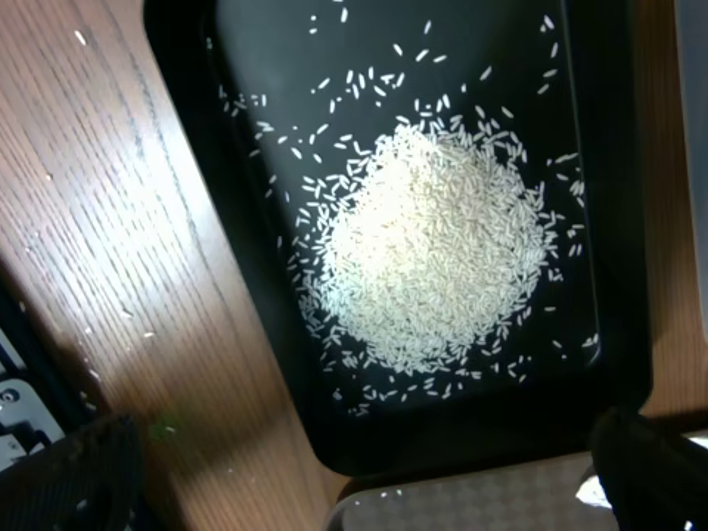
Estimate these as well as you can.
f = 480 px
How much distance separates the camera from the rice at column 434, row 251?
about 10.3 in

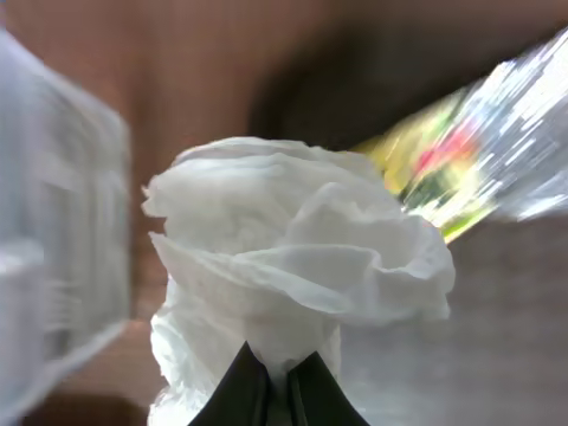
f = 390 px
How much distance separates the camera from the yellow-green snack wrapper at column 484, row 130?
about 6.3 in

